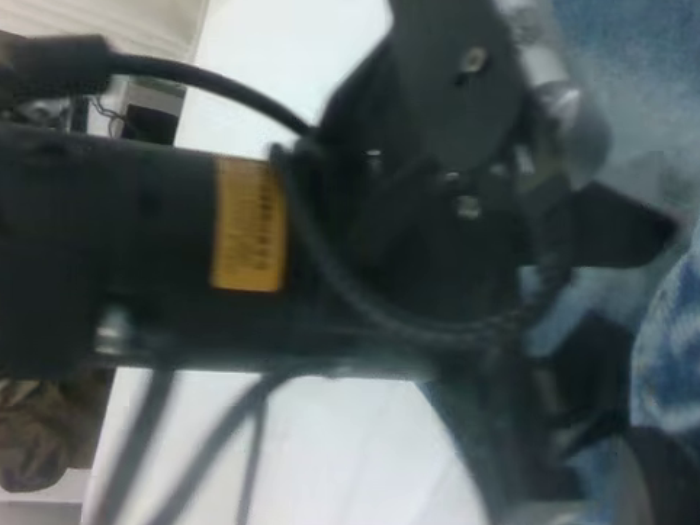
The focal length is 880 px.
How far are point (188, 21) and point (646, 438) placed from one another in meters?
0.887

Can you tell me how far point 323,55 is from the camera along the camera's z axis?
0.637m

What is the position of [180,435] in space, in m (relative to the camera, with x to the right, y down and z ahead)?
(-0.132, 0.136, 0.701)

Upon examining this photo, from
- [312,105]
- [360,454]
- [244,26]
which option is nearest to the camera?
[360,454]

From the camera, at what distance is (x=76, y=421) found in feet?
6.729

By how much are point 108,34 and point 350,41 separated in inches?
15.69

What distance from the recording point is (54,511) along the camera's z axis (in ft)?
10.600

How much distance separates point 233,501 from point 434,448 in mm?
227

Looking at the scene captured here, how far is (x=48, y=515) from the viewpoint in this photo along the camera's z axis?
320.8 centimetres

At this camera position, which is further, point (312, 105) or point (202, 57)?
point (202, 57)

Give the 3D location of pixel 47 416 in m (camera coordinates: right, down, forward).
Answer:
(-0.681, 0.349, 2.031)

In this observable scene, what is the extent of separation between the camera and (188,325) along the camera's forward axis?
220 millimetres

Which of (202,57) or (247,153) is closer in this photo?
(247,153)

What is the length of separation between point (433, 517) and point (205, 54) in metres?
0.586

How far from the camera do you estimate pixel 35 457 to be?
200.7 centimetres

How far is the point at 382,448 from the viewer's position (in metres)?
0.461

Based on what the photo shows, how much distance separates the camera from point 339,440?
499 millimetres

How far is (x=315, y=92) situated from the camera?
0.633 meters

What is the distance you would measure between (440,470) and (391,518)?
0.164ft

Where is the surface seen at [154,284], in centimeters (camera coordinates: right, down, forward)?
(-4.7, 0.5, 21.4)

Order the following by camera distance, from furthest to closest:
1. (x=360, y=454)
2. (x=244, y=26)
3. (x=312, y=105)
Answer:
(x=244, y=26) → (x=312, y=105) → (x=360, y=454)

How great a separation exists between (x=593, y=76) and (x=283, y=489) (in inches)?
12.44

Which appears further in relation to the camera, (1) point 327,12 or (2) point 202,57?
(2) point 202,57
